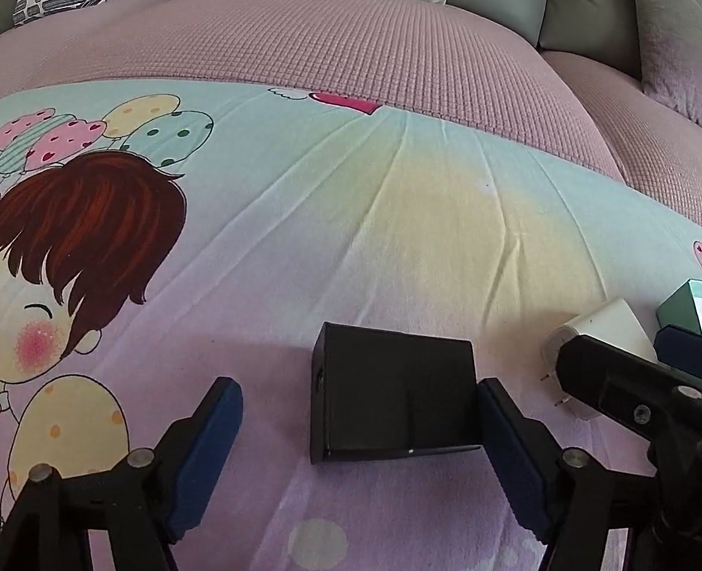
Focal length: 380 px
Q1. Along the viewing direction, how far away is the surface at x=75, y=89, in cm? Don't use digits.
A1. Twenty-four centimetres

Q2. Depth of the surface at x=369, y=230 from the viewer, in cm? Don't use digits.
A2. Seventeen centimetres

Q3. Find the distance between the surface at x=324, y=162 and the surface at x=344, y=186. Report lengths in cm. Don't use digits.
A3. Two centimetres

